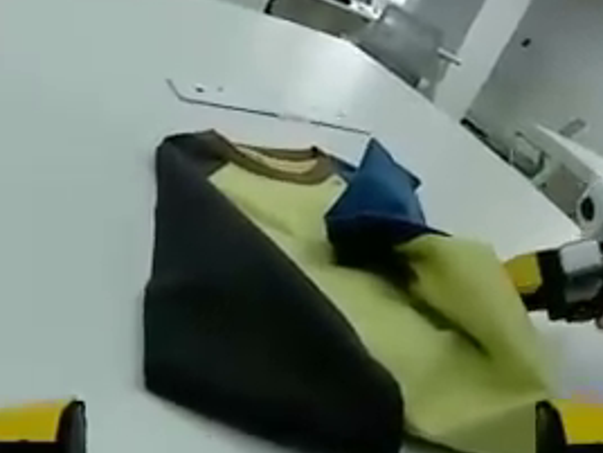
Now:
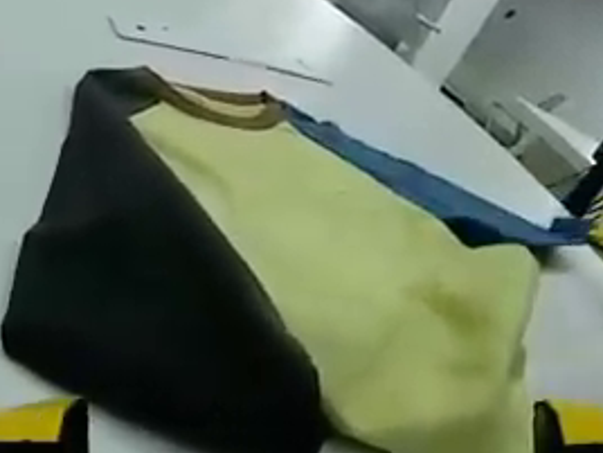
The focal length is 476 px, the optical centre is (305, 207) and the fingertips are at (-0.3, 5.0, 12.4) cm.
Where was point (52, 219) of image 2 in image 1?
[163, 275]
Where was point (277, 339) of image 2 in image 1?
[366, 360]
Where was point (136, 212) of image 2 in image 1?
[231, 264]
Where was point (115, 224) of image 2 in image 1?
[216, 274]
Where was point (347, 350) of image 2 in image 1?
[416, 366]
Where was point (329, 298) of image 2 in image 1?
[397, 324]
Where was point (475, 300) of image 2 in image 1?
[510, 315]
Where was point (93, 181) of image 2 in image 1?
[191, 239]
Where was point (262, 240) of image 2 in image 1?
[335, 279]
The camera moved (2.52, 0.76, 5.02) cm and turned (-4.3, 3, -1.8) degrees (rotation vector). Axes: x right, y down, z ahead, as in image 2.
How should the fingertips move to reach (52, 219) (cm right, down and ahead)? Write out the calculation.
Match in image 1: (163, 275)
Lens distortion: too large to triangulate
Depth by eye ≈ 19.8 cm
Right of the camera ≈ -11.7 cm
Down from the camera ≈ 0.6 cm
From the fingertips = (right, down, depth) - fingertips = (-11.7, 0.6, 19.8) - (-0.3, 5.0, 12.4) = (-11.4, -4.4, 7.4) cm
Between the fingers? no
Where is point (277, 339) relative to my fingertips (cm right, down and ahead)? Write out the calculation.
Match in image 1: (366, 360)
Lens distortion: small
Corrected for the turn = (366, 360) rotated by (4.3, -3, 1.8) degrees = (336, 322)
Parallax in x = 336 - 277 = 59 px
Pixels from centre = 336 - 305 = 31 px
Depth = (focal length × move right - pixels from centre × move ahead) / parallax = (476 × 2.52 - 31 × 5.02) / 59 = (1199.52 - 155.62) / 59 = 1043.9 / 59 = 17.7 cm
Right of the camera = (x - centre x) × depth / focal length = (277 - 305) × 17.7 / 476 = -1.0 cm
Down from the camera = (y - centre y) × depth / focal length = (339 - 207) × 17.7 / 476 = 4.9 cm
From the fingertips = (right, down, depth) - fingertips = (-1.0, 4.9, 17.7) - (-0.3, 5.0, 12.4) = (-0.7, -0.1, 5.3) cm
Between the fingers? no
